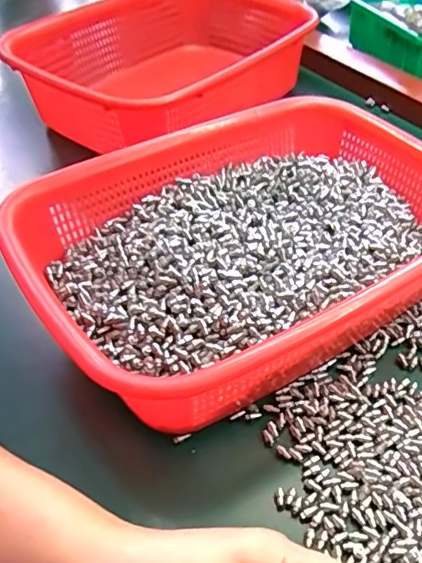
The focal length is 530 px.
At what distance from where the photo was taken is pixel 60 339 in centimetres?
26.8

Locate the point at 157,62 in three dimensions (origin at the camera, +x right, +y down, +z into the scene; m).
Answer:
(-0.060, -0.255, 0.693)

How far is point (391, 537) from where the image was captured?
24.8 centimetres

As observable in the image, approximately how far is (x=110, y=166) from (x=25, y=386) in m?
0.158

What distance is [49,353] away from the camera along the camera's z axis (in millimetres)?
356

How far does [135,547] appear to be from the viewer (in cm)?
20.3

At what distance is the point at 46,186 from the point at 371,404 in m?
0.250

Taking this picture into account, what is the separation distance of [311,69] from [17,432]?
537mm

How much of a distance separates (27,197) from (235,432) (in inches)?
7.77

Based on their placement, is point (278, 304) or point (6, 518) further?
point (278, 304)

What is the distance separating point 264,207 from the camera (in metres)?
0.409

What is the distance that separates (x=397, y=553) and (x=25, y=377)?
0.245m

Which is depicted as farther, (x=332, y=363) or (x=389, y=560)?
(x=332, y=363)

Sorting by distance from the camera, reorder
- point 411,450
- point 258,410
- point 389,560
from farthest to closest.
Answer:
point 258,410 → point 411,450 → point 389,560

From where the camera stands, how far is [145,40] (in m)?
0.671

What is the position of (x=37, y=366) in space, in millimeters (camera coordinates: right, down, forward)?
(-109, 56, 352)

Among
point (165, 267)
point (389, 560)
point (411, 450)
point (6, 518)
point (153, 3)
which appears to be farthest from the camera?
point (153, 3)

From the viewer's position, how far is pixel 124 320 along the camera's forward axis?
0.330 metres

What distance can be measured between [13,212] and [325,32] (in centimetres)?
58.9

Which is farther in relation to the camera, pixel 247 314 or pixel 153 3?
pixel 153 3

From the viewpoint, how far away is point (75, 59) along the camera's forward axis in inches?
24.58

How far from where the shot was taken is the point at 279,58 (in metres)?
0.552

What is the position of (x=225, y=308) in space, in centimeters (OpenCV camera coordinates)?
(1.0, 1.7, 32.4)
